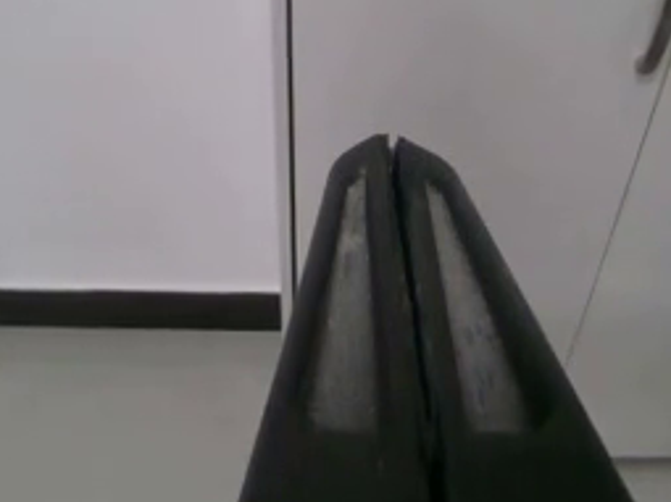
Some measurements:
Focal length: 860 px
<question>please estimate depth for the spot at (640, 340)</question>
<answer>about 74.9 centimeters</answer>
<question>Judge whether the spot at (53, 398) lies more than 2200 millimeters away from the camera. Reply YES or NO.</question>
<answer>NO</answer>
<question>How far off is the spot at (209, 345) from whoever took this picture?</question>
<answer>about 113.2 centimeters</answer>
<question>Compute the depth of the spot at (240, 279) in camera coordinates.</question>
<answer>about 109.3 centimeters</answer>
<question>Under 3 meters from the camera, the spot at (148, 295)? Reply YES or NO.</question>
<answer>YES</answer>
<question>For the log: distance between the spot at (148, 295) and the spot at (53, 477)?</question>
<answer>about 24.3 centimeters</answer>
